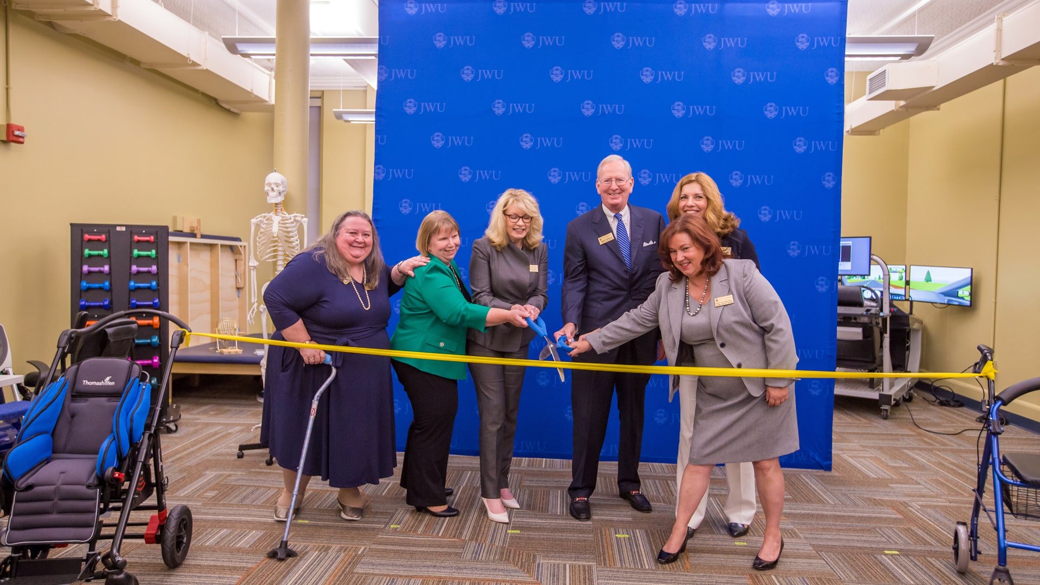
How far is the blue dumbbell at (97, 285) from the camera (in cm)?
521.1
